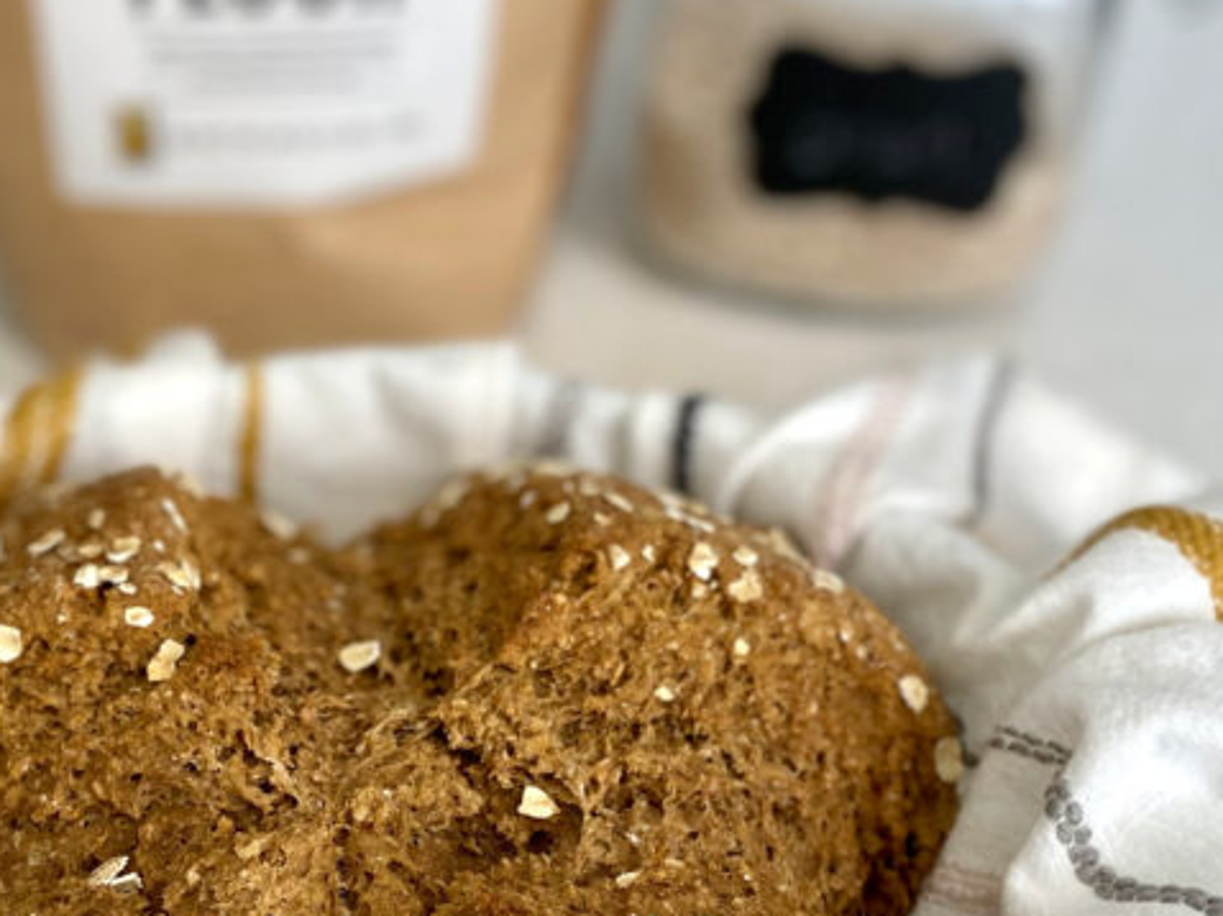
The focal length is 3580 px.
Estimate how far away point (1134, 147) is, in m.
0.970
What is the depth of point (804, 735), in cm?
61.3
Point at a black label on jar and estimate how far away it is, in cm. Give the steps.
Location: (886, 129)
Endpoints: (750, 124), (1024, 134)
Span in the image = √((1024 − 750)² + (134 − 124)²) = 274 px
Physical span ≈ 6.4 cm
Depth = focal length × physical span ÷ span in the image = 3580 × 6.4 ÷ 274 = 83.6 cm
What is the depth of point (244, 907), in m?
0.578
